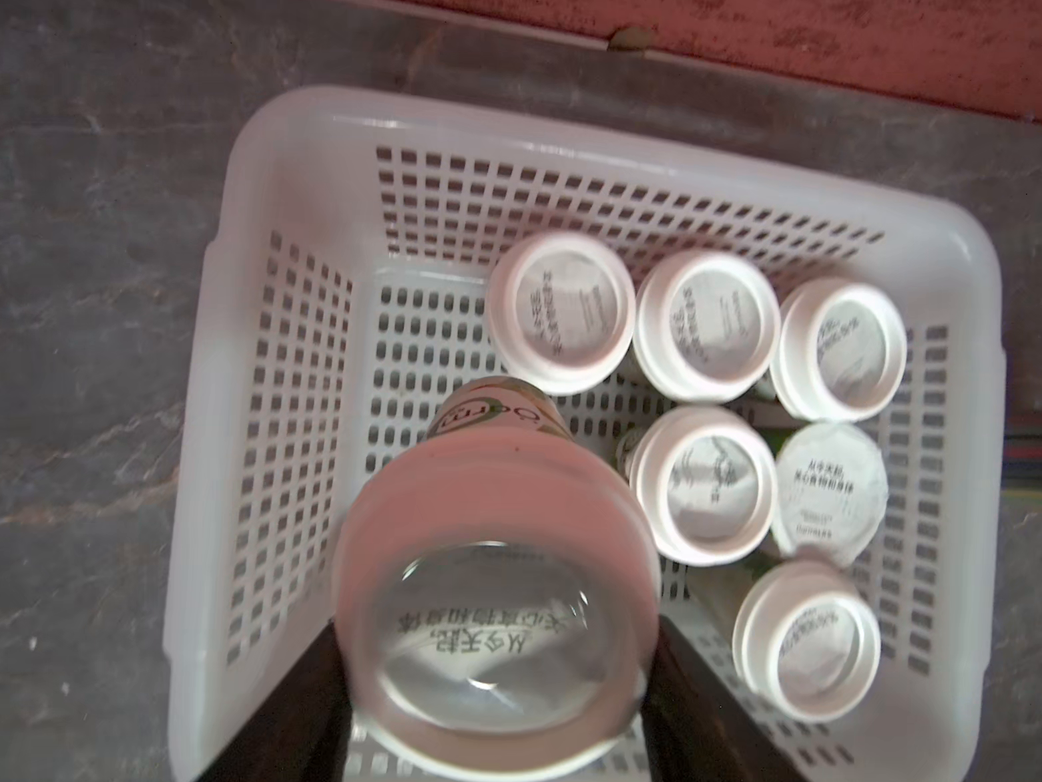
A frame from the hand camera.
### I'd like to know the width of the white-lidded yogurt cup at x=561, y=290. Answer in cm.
7.0 centimetres

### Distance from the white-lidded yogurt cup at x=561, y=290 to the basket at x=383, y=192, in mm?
91 millimetres

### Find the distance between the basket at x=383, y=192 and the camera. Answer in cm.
20.1 centimetres

